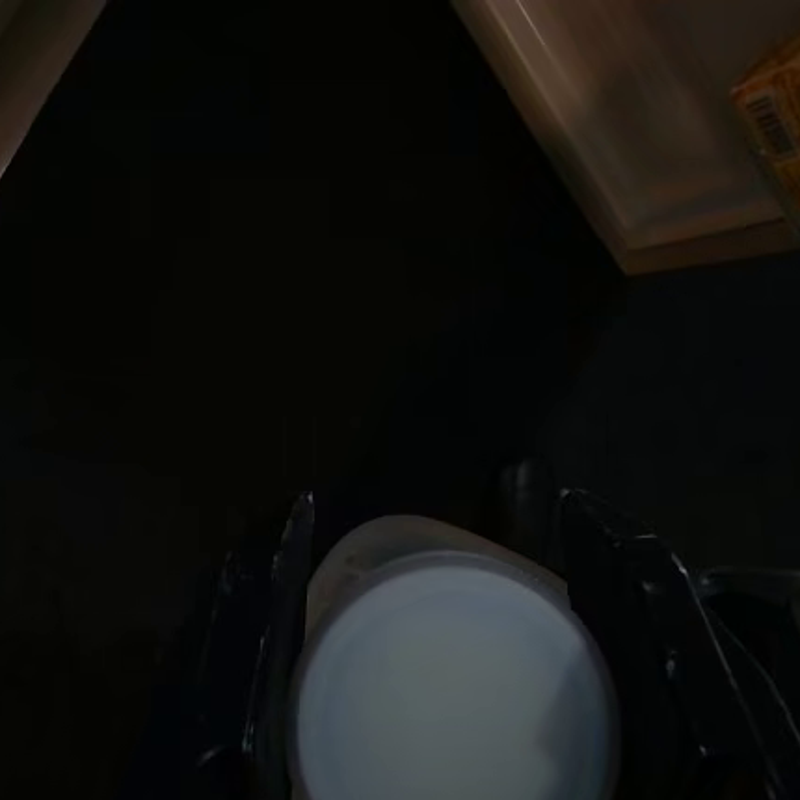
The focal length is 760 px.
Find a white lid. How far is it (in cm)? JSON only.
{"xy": [453, 726], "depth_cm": 7.9}
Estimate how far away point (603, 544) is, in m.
0.093
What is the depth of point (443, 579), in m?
0.081
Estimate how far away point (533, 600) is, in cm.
8.1
